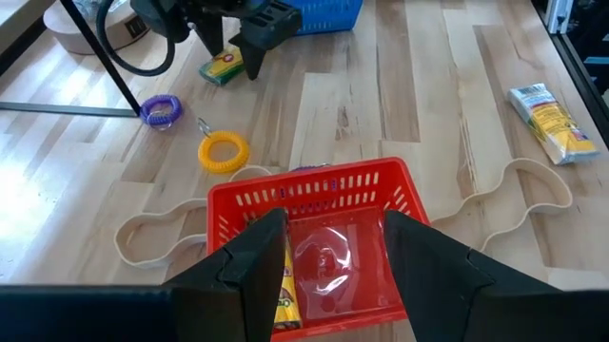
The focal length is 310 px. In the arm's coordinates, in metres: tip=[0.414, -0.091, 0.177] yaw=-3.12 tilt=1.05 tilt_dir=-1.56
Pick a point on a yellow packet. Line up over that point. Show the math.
Yellow packet: at (288, 321)
Where the gripper would land: (319, 329)
Error right in the picture: about -0.020 m
Error up in the picture: about -0.002 m
Picture right, in the arm's axes = (cos(yaw), sin(yaw)) = (cos(-3.12), sin(-3.12)) = (-1.000, -0.022)
Picture up, in the arm's axes = (-sin(yaw), cos(yaw)) = (0.022, -1.000)
Move = error right * picture right + error up * picture up = -0.020 * (-1.000, -0.022) + (-0.002) * (0.022, -1.000) = (0.020, 0.002) m
Goal = tip + move = (0.414, -0.091) + (0.020, 0.002) = (0.434, -0.089) m
Length of the move = sqrt(0.020^2 + 0.002^2) = 0.02010 m
Lined up before the move (within 0.02 m)? 0.02010 >= 0.02, so no
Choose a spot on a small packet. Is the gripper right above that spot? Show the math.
Small packet: at (569, 147)
Where the gripper would land: (319, 329)
Error right in the picture: about 0.235 m
Error up in the picture: about 0.144 m
Picture right, in the arm's axes = (cos(yaw), sin(yaw)) = (cos(-3.12), sin(-3.12)) = (-1.000, -0.022)
Picture up, in the arm's axes = (-sin(yaw), cos(yaw)) = (0.022, -1.000)
Move = error right * picture right + error up * picture up = 0.235 * (-1.000, -0.022) + 0.144 * (0.022, -1.000) = (-0.232, -0.149) m
Goal = tip + move = (0.414, -0.091) + (-0.232, -0.149) = (0.182, -0.240) m
Length of the move = sqrt((-0.232)^2 + (-0.149)^2) = 0.276 m
Lined up (within 0.02 m)? 0.276 >= 0.02, so no
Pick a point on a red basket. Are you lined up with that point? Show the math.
Red basket: at (335, 199)
Where the gripper would land: (319, 329)
Error right in the picture: about 0.016 m
Error up in the picture: about 0.098 m
Picture right, in the arm's axes = (cos(yaw), sin(yaw)) = (cos(-3.12), sin(-3.12)) = (-1.000, -0.022)
Picture up, in the arm's axes = (-sin(yaw), cos(yaw)) = (0.022, -1.000)
Move = error right * picture right + error up * picture up = 0.016 * (-1.000, -0.022) + 0.098 * (0.022, -1.000) = (-0.014, -0.098) m
Goal = tip + move = (0.414, -0.091) + (-0.014, -0.098) = (0.400, -0.189) m
Length of the move = sqrt((-0.014)^2 + (-0.098)^2) = 0.099 m
Lined up (within 0.02 m)? 0.099 >= 0.02, so no
